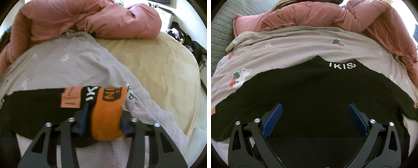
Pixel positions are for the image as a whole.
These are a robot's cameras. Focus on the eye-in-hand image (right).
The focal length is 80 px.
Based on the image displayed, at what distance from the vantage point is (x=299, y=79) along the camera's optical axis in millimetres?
179

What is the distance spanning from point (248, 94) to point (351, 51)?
1.191 feet

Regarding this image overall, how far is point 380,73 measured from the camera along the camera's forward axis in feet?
0.730

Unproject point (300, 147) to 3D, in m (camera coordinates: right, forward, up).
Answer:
(-0.023, 0.096, -0.105)

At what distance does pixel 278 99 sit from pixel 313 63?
12.8cm

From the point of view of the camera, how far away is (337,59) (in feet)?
0.796

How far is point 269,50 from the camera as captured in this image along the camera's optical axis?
0.255 meters

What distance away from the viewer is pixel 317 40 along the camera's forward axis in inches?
12.07

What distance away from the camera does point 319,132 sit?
0.114m

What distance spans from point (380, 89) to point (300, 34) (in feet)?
1.309

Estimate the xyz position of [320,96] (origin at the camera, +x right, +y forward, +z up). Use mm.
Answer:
(13, 157, -29)

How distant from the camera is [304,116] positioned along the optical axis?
131mm

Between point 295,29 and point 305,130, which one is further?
point 295,29

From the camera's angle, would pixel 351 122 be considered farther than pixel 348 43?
No

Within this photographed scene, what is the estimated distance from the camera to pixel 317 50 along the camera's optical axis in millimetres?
259

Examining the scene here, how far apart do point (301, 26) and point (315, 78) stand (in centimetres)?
31.6

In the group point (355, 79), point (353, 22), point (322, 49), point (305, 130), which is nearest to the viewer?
point (305, 130)
